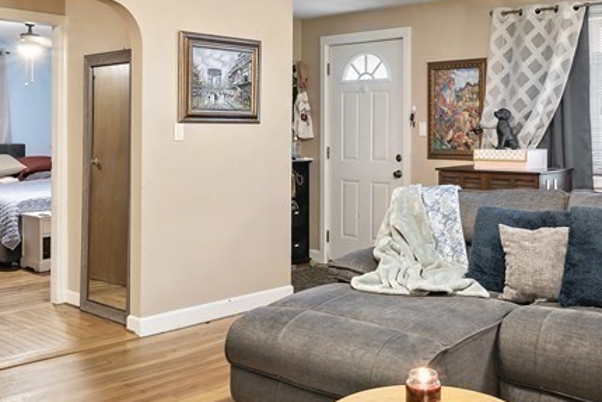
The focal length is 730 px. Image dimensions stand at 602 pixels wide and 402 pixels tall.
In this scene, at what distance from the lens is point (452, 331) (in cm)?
290

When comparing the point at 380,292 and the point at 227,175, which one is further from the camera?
the point at 227,175

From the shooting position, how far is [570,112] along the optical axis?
5.17 metres

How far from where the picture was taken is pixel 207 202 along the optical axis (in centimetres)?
514

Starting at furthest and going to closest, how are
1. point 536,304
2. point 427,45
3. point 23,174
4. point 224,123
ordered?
point 23,174 → point 427,45 → point 224,123 → point 536,304

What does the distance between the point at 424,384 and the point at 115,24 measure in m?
4.04

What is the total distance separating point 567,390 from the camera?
2836 mm

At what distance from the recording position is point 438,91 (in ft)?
19.8

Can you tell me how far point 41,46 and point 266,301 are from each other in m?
4.44

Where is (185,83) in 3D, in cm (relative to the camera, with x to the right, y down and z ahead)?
(-75, -77, 491)

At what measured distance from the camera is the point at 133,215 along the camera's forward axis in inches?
190

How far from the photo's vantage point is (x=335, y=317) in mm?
3122

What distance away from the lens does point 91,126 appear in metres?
5.53

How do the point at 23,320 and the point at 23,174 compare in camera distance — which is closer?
the point at 23,320

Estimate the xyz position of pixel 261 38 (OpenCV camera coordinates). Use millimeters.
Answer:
(-278, -1185, 5428)

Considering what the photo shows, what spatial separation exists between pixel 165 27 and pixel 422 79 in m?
2.32

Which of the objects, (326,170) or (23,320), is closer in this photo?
(23,320)

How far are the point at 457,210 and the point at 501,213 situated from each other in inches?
11.2

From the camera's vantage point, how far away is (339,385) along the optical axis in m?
2.83

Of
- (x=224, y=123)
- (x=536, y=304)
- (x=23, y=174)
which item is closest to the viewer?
(x=536, y=304)

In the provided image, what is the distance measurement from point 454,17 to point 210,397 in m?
3.77

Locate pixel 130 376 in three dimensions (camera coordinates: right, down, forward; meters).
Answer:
(-0.90, 0.94, 3.98)

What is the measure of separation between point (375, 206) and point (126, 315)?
2520 millimetres
